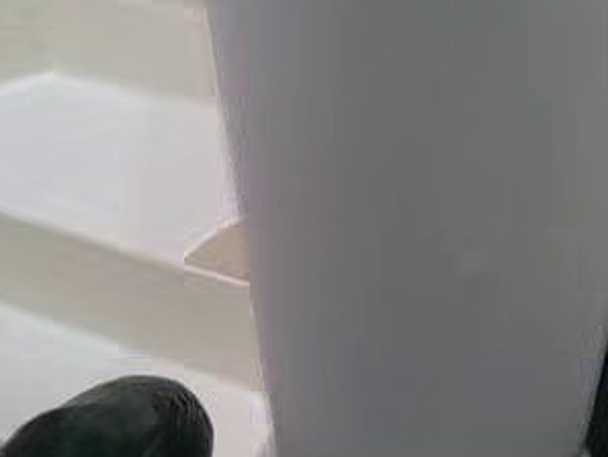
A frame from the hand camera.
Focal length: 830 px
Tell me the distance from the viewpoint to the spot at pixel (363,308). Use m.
0.067
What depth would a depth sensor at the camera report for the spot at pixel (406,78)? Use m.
0.056
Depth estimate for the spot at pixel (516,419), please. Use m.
0.070
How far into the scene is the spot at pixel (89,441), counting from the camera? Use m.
0.074
